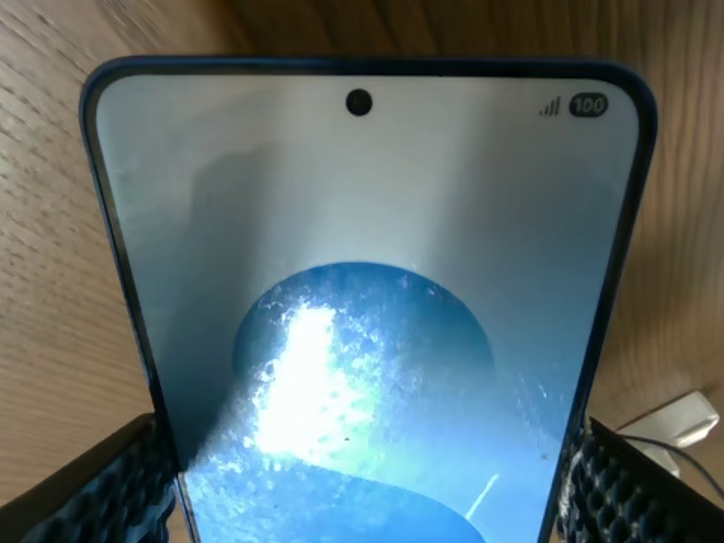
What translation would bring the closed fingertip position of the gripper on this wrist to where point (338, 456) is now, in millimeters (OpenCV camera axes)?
(-5, 0, -6)

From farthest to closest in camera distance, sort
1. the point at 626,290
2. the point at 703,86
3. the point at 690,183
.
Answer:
the point at 626,290, the point at 690,183, the point at 703,86

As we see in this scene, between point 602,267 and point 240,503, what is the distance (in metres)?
0.08

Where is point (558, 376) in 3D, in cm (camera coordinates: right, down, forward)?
(3.2, 1.7, 7.9)

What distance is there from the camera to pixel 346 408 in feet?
0.28

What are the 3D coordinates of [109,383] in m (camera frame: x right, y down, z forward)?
(-0.082, 0.037, 0.160)

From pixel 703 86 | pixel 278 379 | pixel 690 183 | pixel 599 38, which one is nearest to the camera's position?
pixel 278 379

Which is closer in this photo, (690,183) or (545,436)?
(545,436)

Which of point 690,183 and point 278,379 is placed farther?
point 690,183

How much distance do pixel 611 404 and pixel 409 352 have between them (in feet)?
1.18

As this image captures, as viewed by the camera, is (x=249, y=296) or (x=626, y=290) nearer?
(x=249, y=296)

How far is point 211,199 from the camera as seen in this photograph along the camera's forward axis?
0.232ft

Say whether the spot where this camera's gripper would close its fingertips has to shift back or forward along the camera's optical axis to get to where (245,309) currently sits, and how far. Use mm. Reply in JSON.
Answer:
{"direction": "back", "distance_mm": 17}

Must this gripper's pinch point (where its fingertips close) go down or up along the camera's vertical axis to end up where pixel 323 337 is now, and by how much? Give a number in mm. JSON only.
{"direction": "up", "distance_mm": 23}

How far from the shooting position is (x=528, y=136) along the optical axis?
0.207 ft

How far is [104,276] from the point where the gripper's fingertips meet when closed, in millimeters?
81

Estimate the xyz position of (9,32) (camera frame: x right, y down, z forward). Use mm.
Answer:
(-59, -40, 82)

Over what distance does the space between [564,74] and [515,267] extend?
0.088ft

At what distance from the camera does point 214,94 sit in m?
0.06

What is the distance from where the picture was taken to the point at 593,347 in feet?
0.25

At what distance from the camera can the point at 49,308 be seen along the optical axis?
0.13 metres

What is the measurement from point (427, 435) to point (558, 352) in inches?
1.05

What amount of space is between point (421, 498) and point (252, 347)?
4.4 centimetres

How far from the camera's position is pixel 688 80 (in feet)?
0.45

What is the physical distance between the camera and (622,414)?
0.41m

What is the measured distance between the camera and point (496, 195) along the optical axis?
2.64 inches
